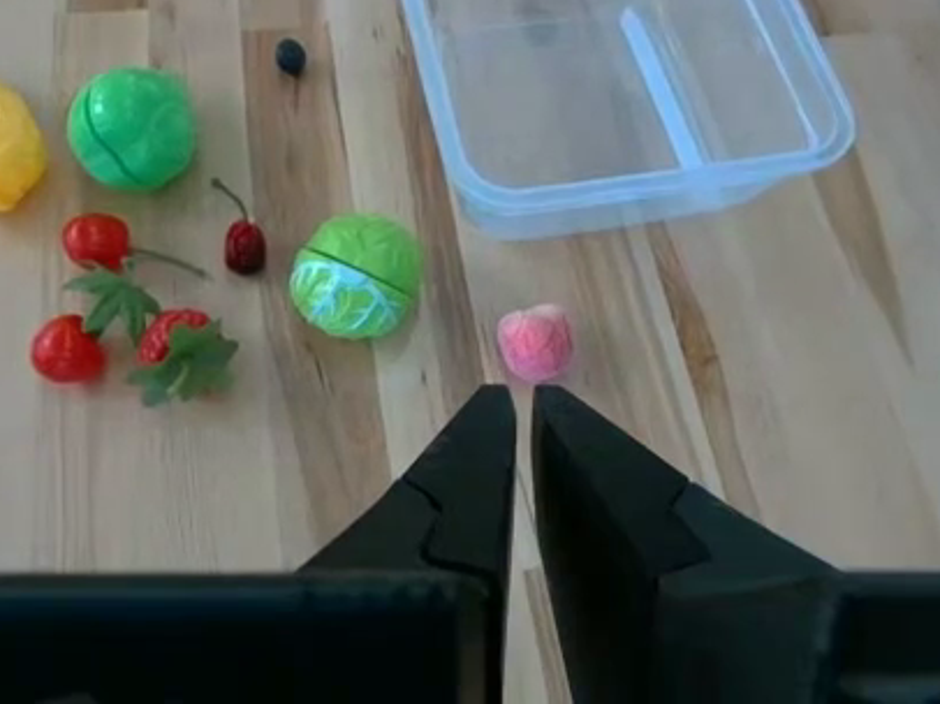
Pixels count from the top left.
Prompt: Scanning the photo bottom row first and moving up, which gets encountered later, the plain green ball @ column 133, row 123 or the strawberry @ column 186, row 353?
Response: the plain green ball

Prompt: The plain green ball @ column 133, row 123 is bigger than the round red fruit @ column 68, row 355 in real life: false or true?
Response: true

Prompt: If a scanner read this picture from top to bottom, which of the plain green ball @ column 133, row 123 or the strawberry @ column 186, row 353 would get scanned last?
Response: the strawberry

